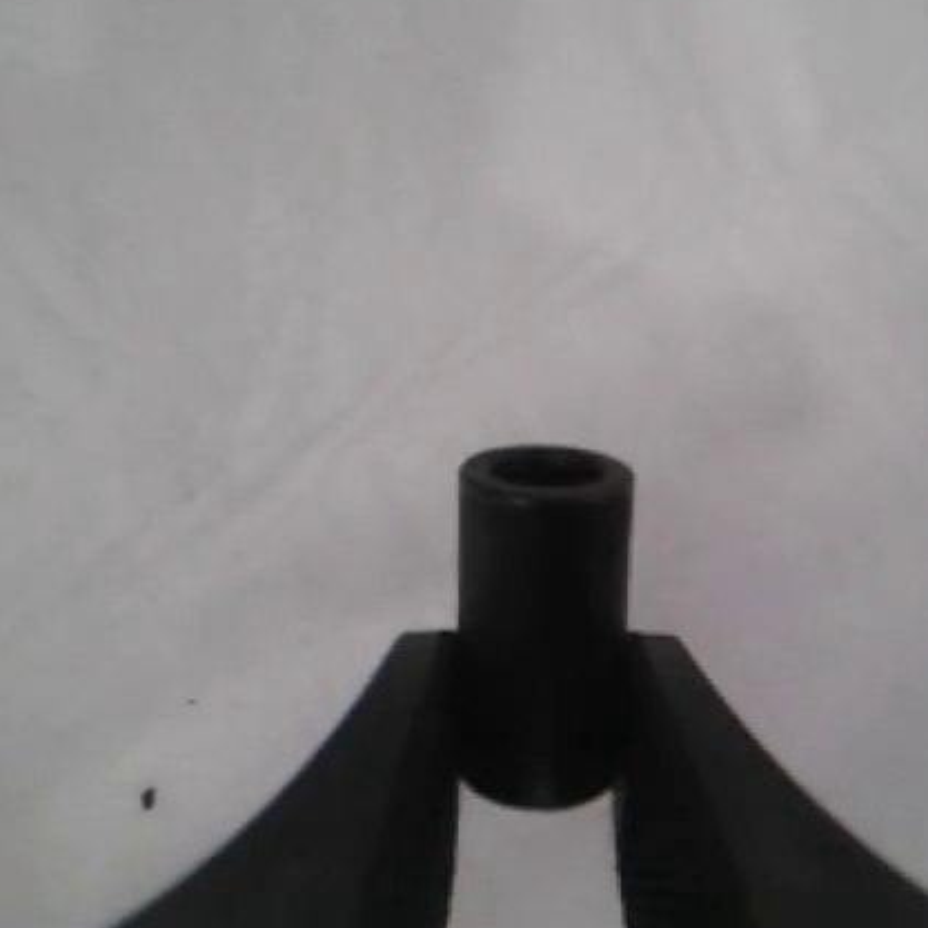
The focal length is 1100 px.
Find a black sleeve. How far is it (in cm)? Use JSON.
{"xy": [546, 532], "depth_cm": 10.8}
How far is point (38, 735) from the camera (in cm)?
16.9
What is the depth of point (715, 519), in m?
0.196
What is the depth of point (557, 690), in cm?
11.1
